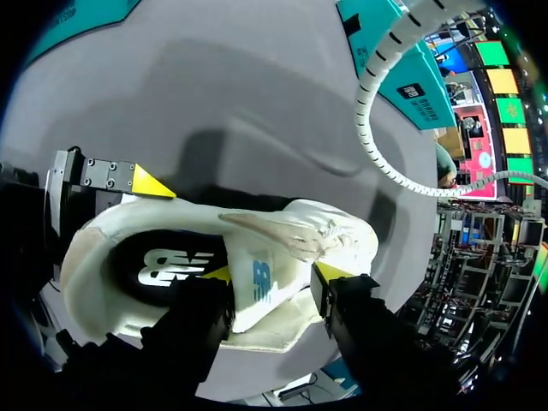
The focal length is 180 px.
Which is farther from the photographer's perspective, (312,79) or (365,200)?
(365,200)

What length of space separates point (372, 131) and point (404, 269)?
400 millimetres

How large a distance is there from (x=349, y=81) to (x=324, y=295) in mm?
318

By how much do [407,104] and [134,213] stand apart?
505 mm

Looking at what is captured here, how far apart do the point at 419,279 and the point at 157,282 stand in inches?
33.55

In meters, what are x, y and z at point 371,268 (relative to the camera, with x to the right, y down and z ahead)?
(0.181, 0.138, 0.300)

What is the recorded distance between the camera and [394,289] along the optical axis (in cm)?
37.8

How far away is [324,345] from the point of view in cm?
25.6

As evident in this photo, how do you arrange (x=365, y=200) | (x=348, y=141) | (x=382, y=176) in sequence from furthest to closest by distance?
(x=382, y=176) > (x=365, y=200) > (x=348, y=141)

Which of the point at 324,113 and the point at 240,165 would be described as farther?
the point at 324,113

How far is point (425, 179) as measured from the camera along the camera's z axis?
1.488 feet

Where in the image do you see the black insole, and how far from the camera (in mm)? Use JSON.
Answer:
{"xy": [166, 266], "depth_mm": 106}

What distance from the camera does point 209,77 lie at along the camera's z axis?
0.491ft

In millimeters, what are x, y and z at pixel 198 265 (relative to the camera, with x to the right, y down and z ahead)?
(-60, 52, 120)

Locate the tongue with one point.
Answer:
[265, 279]

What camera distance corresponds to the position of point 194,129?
0.492ft

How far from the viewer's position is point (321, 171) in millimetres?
222

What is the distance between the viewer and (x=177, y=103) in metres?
0.138

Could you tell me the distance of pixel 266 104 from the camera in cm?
18.3
